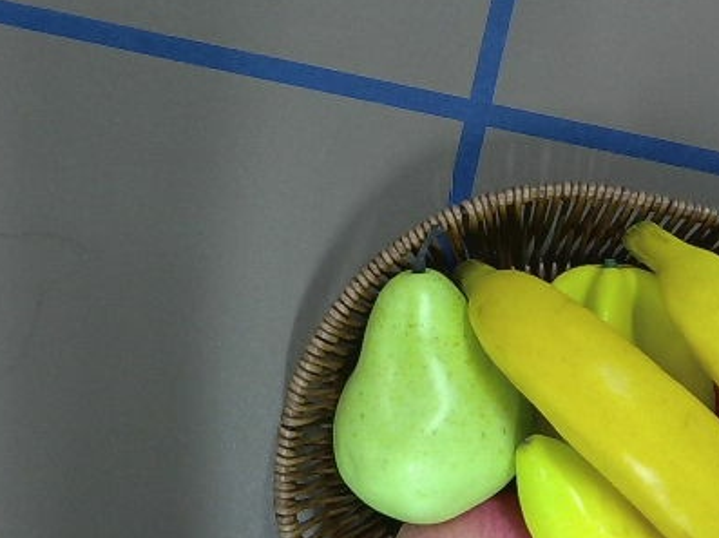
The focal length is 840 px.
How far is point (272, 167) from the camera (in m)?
0.36
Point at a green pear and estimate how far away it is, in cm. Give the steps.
Position in the image: (433, 422)
Opposite edges: (396, 517), (468, 321)
Size in pixels = √((468 - 396)² + (517 - 321)²) = 209 px
True size ≈ 7.4 cm
Depth = focal length × true size / size in pixels = 840 × 7.4 / 209 = 29.7 cm
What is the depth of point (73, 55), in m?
0.36
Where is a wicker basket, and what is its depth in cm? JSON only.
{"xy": [542, 230], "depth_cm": 33.8}
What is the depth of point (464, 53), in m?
0.36
